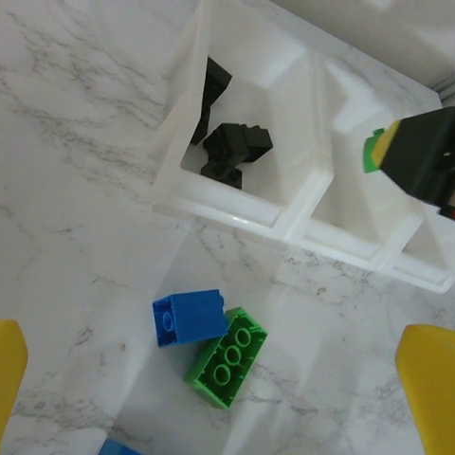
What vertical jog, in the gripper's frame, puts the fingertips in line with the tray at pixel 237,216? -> 6.4 centimeters down.
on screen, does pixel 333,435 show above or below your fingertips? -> Below.
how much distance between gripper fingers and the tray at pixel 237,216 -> About 20.0 centimeters.
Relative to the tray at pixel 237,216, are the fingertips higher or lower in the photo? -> Lower.
